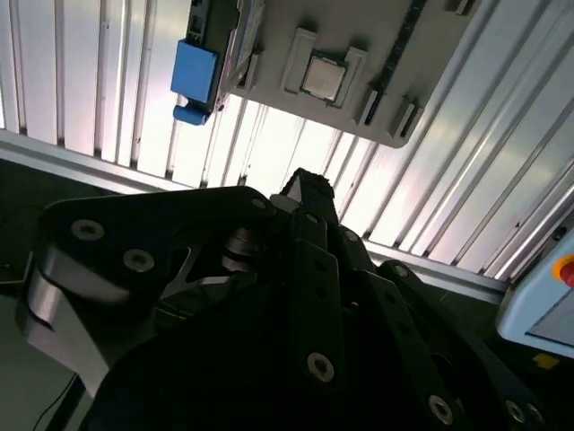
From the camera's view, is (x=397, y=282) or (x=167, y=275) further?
(x=397, y=282)

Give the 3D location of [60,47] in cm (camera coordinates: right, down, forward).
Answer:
(-21.4, -15.7, 33.4)

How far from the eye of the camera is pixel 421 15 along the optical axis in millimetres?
279

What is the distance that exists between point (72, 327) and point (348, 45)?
0.311m

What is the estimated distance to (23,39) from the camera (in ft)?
1.085

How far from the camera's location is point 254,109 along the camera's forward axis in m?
0.355

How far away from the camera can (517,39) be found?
310mm

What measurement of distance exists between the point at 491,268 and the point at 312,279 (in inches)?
17.18

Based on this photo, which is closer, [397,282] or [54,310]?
[54,310]

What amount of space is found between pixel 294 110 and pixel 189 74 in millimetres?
171

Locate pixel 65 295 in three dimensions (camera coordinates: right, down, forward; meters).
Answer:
(-0.044, 0.017, 0.071)

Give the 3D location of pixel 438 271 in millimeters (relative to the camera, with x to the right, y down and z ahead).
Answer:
(194, 75, 451)

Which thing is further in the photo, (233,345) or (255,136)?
(255,136)

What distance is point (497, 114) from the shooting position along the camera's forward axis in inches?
13.55

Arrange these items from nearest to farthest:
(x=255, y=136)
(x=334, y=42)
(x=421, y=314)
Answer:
(x=421, y=314)
(x=334, y=42)
(x=255, y=136)

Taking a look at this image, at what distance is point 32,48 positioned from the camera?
334 millimetres

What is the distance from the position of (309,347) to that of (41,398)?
1767 millimetres

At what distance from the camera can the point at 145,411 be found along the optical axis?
0.054 meters

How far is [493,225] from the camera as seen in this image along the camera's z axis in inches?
16.15

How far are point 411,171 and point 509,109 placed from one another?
0.108 metres

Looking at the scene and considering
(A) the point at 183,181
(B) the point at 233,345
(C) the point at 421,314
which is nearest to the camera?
(B) the point at 233,345

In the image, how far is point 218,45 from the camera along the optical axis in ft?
0.596

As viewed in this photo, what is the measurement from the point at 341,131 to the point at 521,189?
0.687 feet
